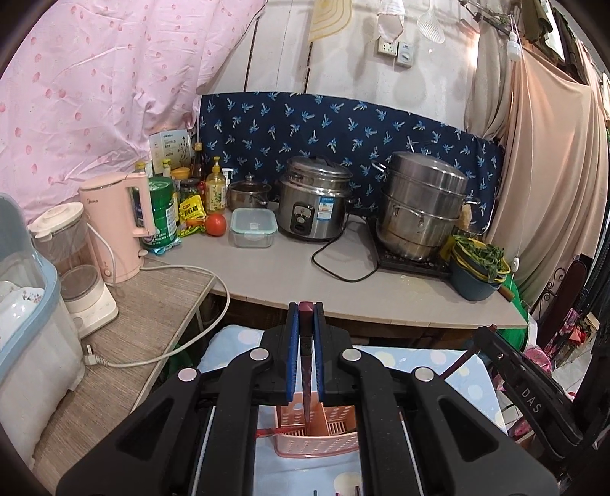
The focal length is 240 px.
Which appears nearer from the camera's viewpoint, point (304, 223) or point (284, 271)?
point (284, 271)

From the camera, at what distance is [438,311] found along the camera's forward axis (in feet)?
1.900

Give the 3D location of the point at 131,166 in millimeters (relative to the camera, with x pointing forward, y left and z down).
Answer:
(603, 597, -277)

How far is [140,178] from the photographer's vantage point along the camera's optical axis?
15.77 inches

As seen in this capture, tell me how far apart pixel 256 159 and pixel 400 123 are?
2.150 feet

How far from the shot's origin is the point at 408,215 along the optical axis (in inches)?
25.44

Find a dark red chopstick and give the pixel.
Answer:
[306,336]

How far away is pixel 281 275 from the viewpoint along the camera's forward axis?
0.632 meters

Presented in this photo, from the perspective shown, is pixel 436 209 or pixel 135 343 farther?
pixel 436 209

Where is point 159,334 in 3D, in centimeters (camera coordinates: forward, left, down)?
(35.7, 27.5, 16.3)

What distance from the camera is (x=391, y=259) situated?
0.717 m

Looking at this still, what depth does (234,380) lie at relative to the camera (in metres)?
0.063

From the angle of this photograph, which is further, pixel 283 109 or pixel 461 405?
pixel 283 109

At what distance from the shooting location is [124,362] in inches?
10.89

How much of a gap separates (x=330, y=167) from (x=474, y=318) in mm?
674

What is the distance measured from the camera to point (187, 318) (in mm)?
409

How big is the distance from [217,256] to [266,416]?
46.9cm

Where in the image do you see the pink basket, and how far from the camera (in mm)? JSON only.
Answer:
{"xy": [317, 443], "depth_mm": 217}

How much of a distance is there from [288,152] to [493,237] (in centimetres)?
105.4
